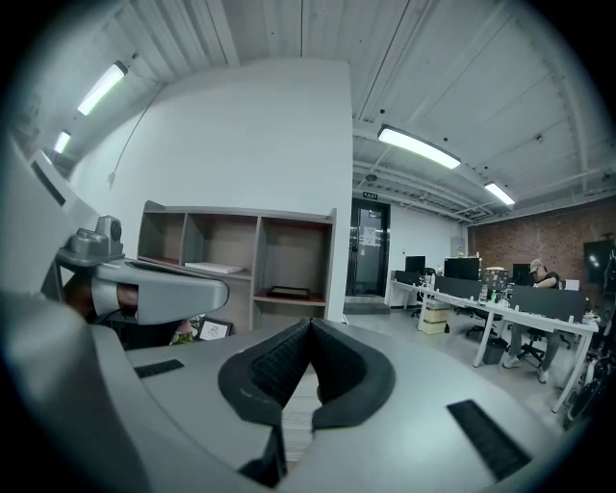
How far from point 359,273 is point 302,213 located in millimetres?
3199

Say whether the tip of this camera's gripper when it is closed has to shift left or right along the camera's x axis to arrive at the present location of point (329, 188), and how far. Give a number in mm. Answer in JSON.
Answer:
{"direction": "right", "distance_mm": 92}

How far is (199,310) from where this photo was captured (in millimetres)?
89

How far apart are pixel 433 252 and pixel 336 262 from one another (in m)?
4.36

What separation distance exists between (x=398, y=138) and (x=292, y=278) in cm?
174.0

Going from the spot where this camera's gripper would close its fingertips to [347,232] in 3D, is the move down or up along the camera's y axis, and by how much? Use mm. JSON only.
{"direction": "up", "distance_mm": 115}

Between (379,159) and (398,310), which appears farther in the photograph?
(398,310)

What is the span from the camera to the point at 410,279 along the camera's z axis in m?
2.62

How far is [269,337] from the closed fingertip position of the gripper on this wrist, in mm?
37

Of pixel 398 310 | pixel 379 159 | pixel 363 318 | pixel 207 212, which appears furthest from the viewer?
pixel 398 310

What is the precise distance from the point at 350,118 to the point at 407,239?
143.06 inches

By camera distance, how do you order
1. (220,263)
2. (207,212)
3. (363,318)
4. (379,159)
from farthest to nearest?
(363,318), (379,159), (220,263), (207,212)

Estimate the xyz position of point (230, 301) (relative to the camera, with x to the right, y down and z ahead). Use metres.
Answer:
(-0.357, 0.246, 0.578)

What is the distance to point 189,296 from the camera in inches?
3.23

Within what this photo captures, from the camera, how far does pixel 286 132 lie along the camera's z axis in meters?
0.63

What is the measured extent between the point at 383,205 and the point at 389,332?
299.1 centimetres

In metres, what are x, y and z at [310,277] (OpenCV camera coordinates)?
(-0.001, 0.130, 0.602)

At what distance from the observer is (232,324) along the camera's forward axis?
573mm

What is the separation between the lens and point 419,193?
2.91m

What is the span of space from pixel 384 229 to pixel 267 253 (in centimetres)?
361.9

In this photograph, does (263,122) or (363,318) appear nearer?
(263,122)

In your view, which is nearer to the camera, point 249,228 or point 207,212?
point 207,212

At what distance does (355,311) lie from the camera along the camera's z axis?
3.00m

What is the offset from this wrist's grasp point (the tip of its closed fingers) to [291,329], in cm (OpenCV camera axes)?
(-0.6, 0.2, -1.9)

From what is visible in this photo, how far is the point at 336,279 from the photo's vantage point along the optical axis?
599 millimetres

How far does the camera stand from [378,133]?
1.23 meters

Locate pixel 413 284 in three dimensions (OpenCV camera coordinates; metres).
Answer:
(2.059, 0.757, 2.513)
